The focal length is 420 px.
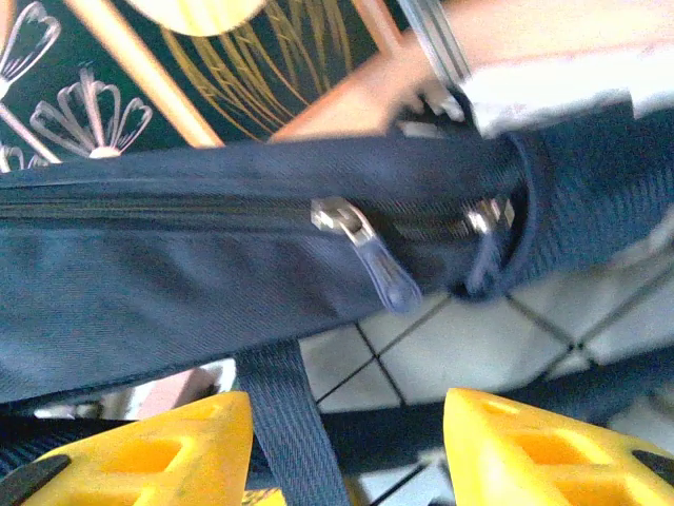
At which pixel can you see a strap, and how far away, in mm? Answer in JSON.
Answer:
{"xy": [279, 423], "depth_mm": 145}

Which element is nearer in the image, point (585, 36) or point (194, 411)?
point (194, 411)

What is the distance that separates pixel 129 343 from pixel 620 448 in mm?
130

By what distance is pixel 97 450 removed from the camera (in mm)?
65

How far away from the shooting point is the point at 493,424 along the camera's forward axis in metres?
0.07

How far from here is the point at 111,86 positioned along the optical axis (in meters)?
0.62

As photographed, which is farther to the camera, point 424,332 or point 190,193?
point 424,332

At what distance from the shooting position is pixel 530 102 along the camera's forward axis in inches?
19.10

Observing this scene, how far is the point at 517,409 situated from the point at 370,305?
7.5cm

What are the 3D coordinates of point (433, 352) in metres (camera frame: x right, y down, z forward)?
(0.068, 0.067, 0.292)

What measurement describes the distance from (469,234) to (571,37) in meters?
0.47

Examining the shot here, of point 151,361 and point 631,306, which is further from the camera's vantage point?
point 631,306

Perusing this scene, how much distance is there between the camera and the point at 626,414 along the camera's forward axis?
0.634 ft

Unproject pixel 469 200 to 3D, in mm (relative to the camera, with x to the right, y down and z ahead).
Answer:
(48, -21, 152)

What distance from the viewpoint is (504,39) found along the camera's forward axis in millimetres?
587

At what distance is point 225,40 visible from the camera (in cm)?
64.1

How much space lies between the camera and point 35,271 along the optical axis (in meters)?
0.13

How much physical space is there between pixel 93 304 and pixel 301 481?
0.09 metres
